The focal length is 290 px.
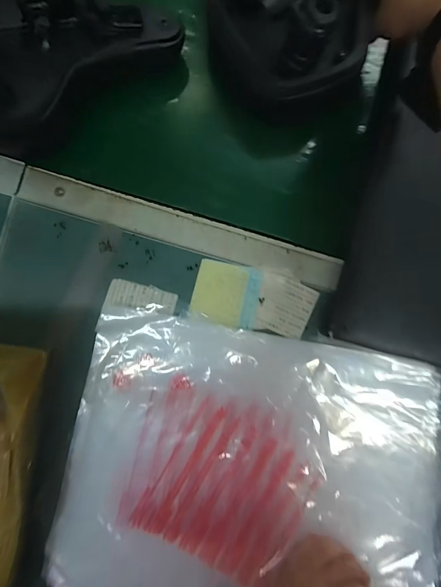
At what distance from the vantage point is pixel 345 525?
0.335 metres

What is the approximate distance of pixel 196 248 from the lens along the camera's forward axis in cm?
33.8

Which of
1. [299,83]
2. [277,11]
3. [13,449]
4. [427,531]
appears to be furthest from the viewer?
[427,531]

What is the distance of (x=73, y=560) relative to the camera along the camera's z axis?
0.323 m

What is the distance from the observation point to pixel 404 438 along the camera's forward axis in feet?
1.114

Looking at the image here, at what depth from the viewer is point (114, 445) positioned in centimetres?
32.7

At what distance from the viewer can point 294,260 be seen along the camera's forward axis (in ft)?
1.135

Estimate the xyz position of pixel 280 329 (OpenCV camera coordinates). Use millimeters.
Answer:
(72, 44, 345)

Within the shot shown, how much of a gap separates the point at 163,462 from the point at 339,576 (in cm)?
22.1

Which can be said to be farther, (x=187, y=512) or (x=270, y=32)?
(x=187, y=512)

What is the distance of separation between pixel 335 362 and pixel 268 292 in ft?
0.373

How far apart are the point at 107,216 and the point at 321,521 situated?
0.440 meters

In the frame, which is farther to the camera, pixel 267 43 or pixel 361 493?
pixel 361 493

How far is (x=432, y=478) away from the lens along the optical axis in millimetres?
349

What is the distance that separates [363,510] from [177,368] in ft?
0.911

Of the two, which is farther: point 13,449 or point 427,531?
point 427,531

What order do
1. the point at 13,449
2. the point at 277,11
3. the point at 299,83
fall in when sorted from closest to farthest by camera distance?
1. the point at 13,449
2. the point at 277,11
3. the point at 299,83

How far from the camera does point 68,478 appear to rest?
322 mm

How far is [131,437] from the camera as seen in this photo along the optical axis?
1.073 feet

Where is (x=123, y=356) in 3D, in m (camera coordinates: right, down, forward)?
(-0.109, 0.071, 0.322)

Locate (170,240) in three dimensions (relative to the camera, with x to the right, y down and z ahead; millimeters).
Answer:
(-59, -63, 337)

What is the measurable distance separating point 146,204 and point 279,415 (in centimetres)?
29.5

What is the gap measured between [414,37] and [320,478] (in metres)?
0.489
